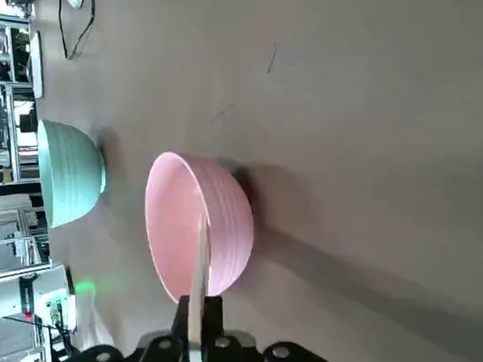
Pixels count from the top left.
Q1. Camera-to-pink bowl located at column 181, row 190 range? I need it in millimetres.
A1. Around 315 mm.

